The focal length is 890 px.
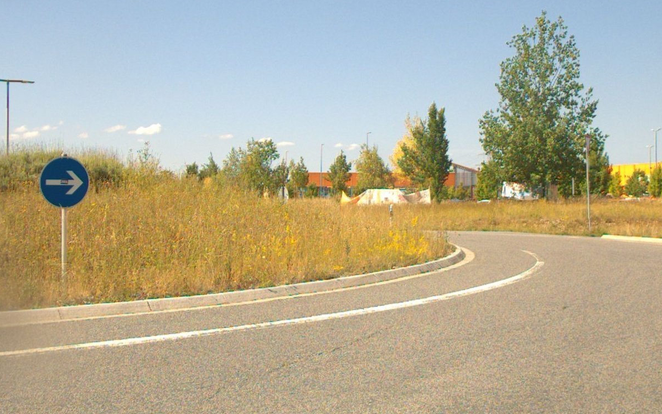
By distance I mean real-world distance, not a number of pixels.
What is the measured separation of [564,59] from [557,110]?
313 centimetres

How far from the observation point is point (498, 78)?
51.0m

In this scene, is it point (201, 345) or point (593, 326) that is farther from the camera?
point (593, 326)

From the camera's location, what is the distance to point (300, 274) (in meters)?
12.2

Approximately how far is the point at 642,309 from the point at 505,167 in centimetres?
4108

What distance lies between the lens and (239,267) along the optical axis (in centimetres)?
1200

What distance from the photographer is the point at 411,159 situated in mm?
65698

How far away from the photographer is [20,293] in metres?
9.78

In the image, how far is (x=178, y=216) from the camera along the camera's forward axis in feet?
51.0

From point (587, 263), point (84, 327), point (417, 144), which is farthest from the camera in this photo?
point (417, 144)

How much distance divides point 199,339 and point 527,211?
32.3 metres

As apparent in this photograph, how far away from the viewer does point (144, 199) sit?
57.3ft

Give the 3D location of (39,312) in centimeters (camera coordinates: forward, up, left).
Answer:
(950, -107, 309)

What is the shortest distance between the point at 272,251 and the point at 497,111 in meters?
40.2

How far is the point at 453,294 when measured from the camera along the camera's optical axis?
11366mm

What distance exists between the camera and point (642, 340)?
817 centimetres

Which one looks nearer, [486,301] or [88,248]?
[486,301]

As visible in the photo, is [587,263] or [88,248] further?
[587,263]

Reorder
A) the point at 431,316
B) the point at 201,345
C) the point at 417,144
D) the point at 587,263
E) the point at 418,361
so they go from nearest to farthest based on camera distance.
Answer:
the point at 418,361
the point at 201,345
the point at 431,316
the point at 587,263
the point at 417,144

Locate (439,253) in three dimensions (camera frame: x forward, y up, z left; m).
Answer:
(16.38, -0.81, -1.98)

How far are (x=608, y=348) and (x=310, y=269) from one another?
17.3 feet

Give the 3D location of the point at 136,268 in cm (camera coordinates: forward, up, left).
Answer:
(1105, -72, 240)

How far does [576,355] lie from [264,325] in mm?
3061
